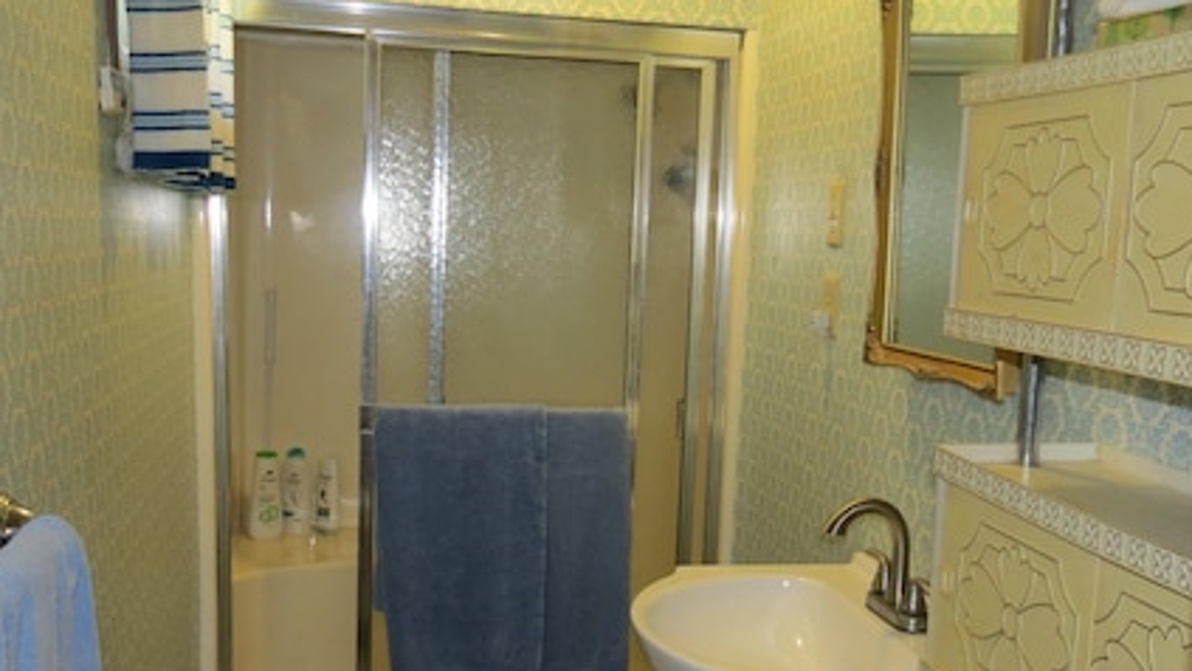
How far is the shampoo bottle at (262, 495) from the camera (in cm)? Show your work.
Edges: (265, 449), (264, 539)
Physical size ≈ 25.7 cm
Size in pixels = √((265 − 264)² + (539 − 449)²) = 90 px
Focal length ≈ 1200 px
Distance from the camera = focal length × physical size ÷ size in pixels = 1200 × 25.7 ÷ 90 = 342.7 cm
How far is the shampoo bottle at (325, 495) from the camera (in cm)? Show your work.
Edges: (326, 458), (325, 533)
Physical size ≈ 22.0 cm
Size in pixels = √((326 − 325)² + (533 − 458)²) = 75 px
Distance from the camera = focal length × physical size ÷ size in pixels = 1200 × 22.0 ÷ 75 = 352.0 cm
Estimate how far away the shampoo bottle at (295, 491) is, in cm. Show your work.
Edges: (295, 446), (295, 535)
Physical size ≈ 25.8 cm
Size in pixels = 535 − 446 = 89 px
Distance from the camera = focal length × physical size ÷ size in pixels = 1200 × 25.8 ÷ 89 = 347.9 cm
